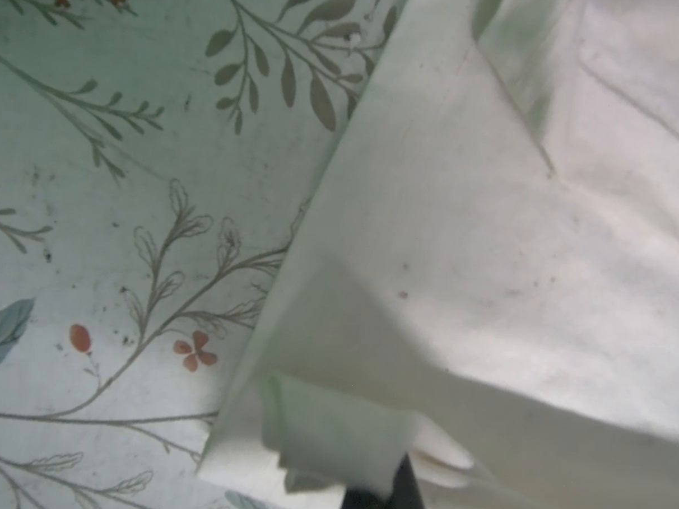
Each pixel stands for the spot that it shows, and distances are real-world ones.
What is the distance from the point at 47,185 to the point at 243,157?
0.054 m

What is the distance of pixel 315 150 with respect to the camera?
0.110 meters

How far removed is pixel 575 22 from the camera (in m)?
0.091

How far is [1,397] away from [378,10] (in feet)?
0.507

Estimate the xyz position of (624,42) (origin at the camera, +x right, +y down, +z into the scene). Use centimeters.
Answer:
(8.1, -5.6, 9.8)

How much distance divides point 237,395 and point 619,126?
13.9 cm

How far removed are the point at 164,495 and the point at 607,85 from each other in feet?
0.598

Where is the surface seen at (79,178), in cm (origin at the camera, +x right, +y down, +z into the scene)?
(-7.2, -2.0, 11.4)

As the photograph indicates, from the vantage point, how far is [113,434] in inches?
5.05

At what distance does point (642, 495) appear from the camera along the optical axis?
0.400 ft

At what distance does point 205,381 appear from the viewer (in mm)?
124

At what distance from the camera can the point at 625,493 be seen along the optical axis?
0.400 feet

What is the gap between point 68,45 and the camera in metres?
0.107

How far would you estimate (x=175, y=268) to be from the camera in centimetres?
11.8

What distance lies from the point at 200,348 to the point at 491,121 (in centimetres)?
10.8

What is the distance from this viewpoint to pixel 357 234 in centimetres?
11.4

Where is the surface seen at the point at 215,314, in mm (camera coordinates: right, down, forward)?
(-37, 17, 120)

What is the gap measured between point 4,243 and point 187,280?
50mm
